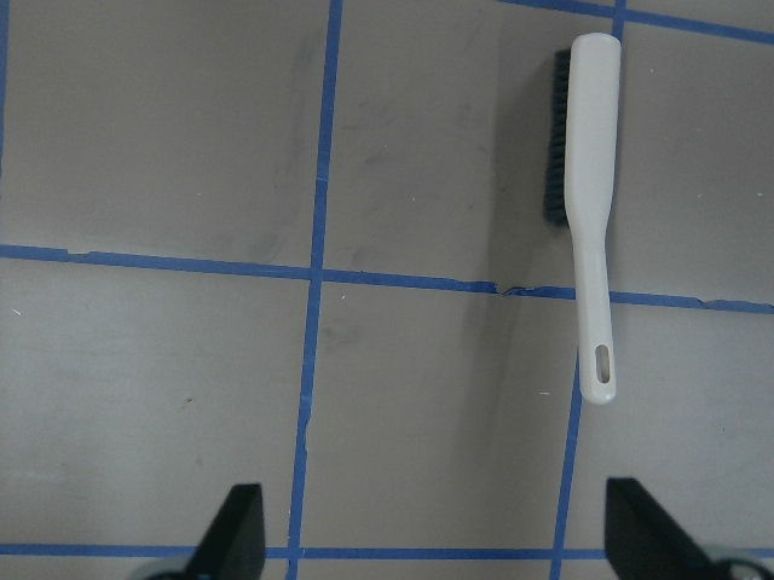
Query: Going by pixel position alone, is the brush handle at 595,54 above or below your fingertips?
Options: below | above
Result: above
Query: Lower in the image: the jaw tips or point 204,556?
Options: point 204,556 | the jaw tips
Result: point 204,556
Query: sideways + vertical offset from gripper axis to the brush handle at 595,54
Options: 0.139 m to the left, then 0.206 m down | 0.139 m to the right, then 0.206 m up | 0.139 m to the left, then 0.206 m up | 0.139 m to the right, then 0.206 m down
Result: 0.139 m to the right, then 0.206 m up
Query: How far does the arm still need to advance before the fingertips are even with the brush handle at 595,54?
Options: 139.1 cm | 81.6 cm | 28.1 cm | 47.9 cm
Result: 28.1 cm
